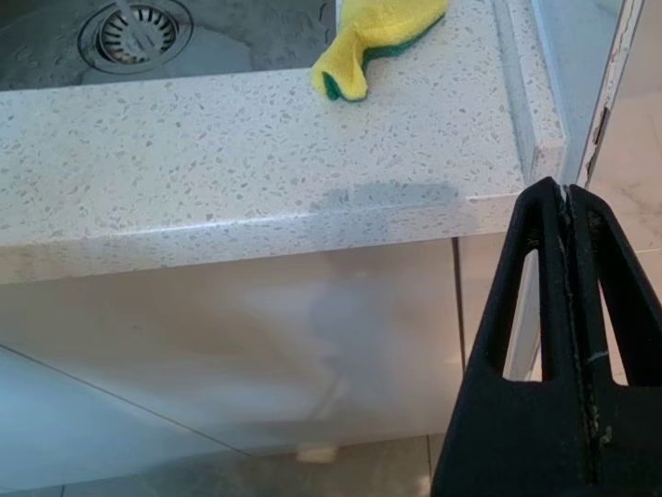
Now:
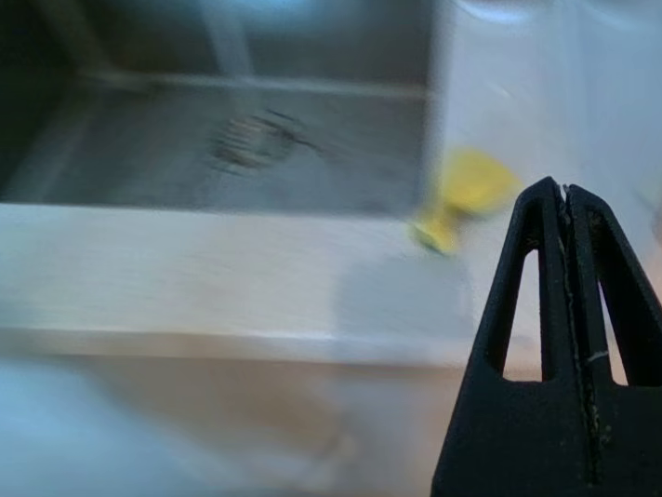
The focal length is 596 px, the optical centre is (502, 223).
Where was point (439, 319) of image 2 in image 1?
[363, 181]
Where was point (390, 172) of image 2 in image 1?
[300, 42]
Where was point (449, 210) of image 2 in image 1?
[355, 40]
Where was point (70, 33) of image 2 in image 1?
out of view
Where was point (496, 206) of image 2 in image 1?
[418, 28]
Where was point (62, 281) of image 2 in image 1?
out of view
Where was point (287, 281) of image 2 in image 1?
[150, 164]
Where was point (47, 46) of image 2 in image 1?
out of view
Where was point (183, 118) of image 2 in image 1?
[27, 13]
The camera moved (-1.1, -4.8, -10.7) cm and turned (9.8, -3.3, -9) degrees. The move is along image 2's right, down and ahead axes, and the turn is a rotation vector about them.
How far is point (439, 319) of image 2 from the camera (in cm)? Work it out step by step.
In image 1: (363, 181)
Lens distortion: small
Corrected for the turn = (363, 181) rotated by (-9.8, 3.3, 9) degrees = (399, 264)
Parallax in y = 264 - 319 = -55 px
Pixels from centre = 264 - 223 = 41 px
Depth = (focal length * move down - pixels from centre * move ahead) / parallax = (596 * (-4.8) - 41 * (-10.7)) / (-55) = (-2860.8 - (-438.7)) / (-55) = -2422.1 / (-55) = 44.0 cm
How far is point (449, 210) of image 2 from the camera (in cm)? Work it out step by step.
In image 1: (355, 40)
Lens distortion: small
Corrected for the turn = (355, 40) rotated by (-9.8, 3.3, 9) degrees = (417, 131)
Parallax in y = 131 - 210 = -79 px
Pixels from centre = 131 - 223 = -92 px
Depth = (focal length * move down - pixels from centre * move ahead) / parallax = (596 * (-4.8) - (-92) * (-10.7)) / (-79) = (-2860.8 - 984.4) / (-79) = -3845.2 / (-79) = 48.7 cm
